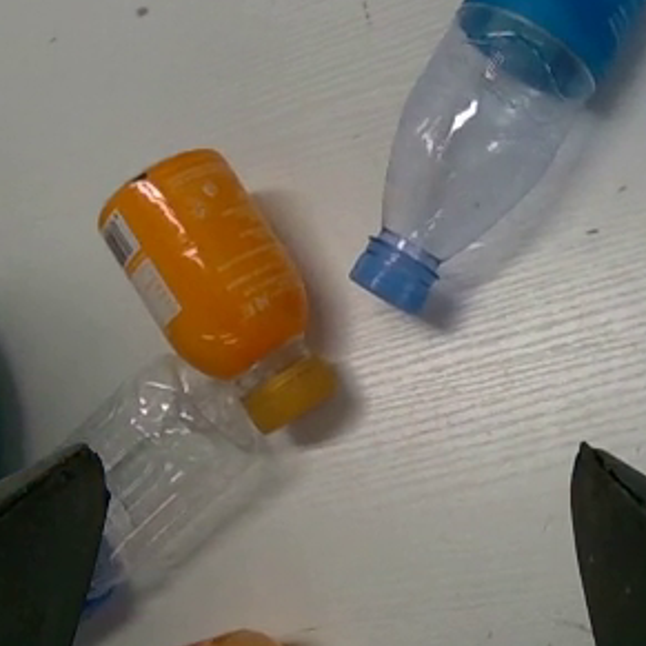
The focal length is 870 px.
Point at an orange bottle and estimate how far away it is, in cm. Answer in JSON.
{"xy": [187, 234], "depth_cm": 34.8}
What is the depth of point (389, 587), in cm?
37.1
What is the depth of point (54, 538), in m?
0.13
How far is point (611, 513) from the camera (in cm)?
12.5
